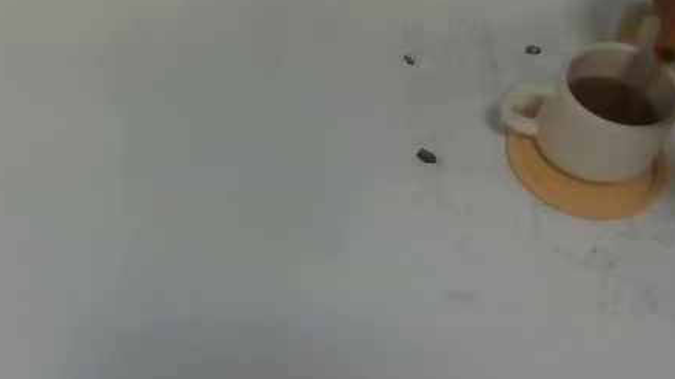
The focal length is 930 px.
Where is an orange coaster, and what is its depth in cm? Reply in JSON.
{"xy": [597, 201], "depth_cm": 42.4}
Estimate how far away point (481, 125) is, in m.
0.450
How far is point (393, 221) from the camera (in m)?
0.416
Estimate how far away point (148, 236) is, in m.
0.403
